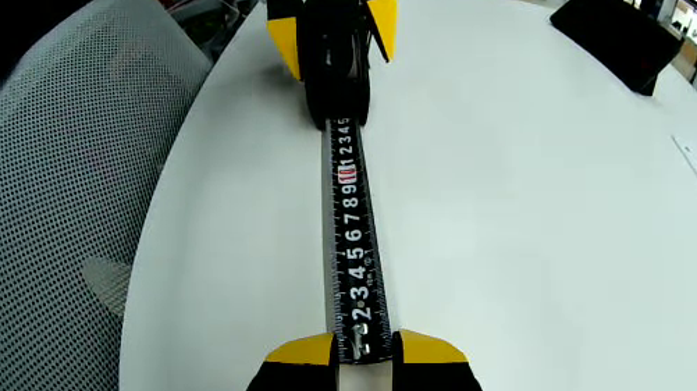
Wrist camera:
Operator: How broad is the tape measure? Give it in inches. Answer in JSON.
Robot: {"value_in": 1.0}
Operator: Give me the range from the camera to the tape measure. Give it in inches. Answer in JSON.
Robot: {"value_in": 4.6}
